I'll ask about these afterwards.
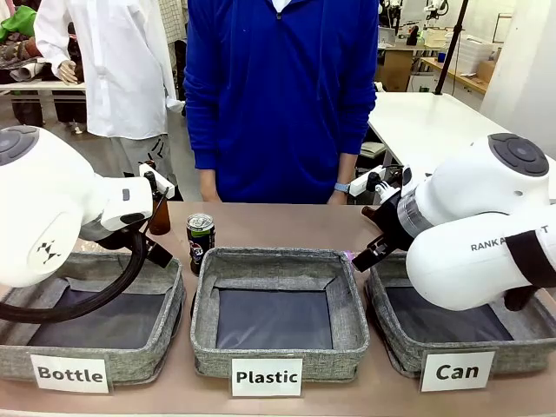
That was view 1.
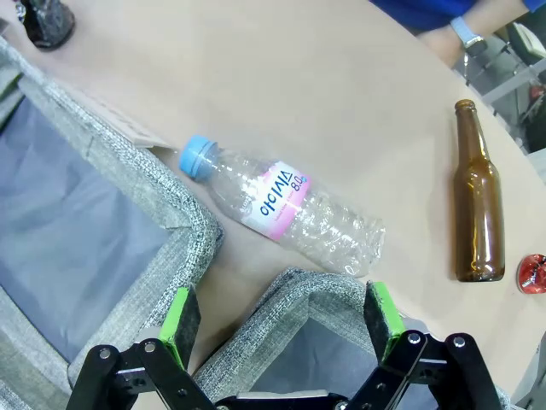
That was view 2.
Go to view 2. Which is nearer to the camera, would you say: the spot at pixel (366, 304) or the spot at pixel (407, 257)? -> spot at pixel (366, 304)
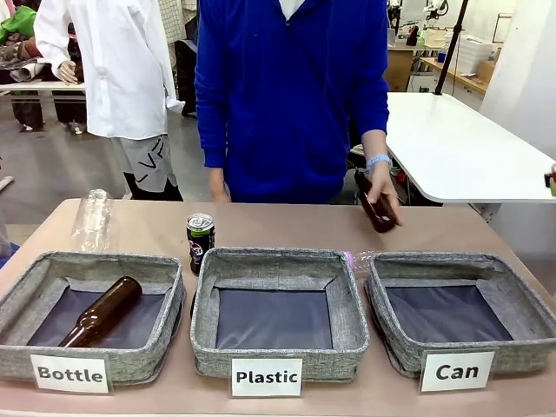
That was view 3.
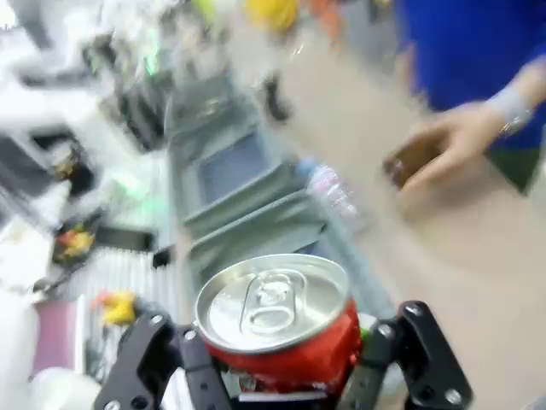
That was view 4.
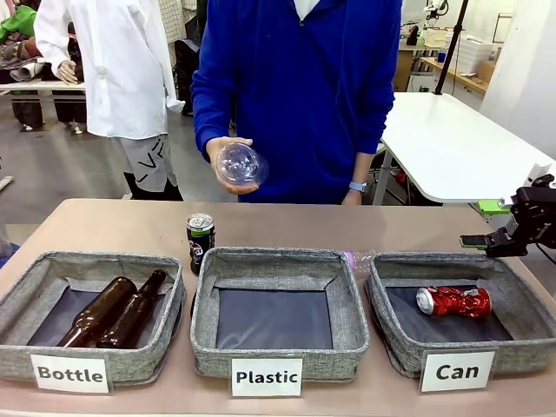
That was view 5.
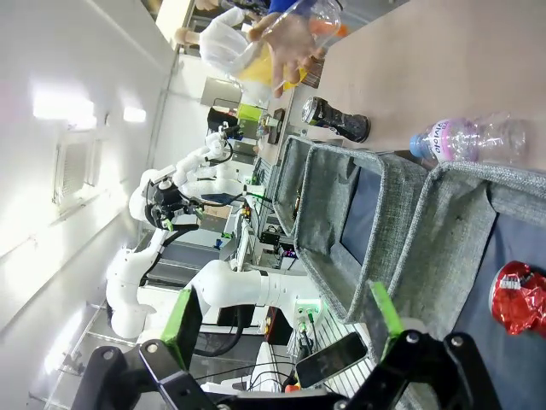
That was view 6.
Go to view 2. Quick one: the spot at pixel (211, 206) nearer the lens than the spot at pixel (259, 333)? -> No
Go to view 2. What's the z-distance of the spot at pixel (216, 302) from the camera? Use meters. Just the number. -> 0.248
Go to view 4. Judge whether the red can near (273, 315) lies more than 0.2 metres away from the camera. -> No
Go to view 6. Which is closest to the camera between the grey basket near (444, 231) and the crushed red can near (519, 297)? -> crushed red can
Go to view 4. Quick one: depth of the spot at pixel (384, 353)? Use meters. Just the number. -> 0.088
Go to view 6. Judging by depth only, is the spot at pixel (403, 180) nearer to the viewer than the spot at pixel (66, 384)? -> Yes
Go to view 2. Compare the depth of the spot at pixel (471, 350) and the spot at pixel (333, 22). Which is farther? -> spot at pixel (333, 22)
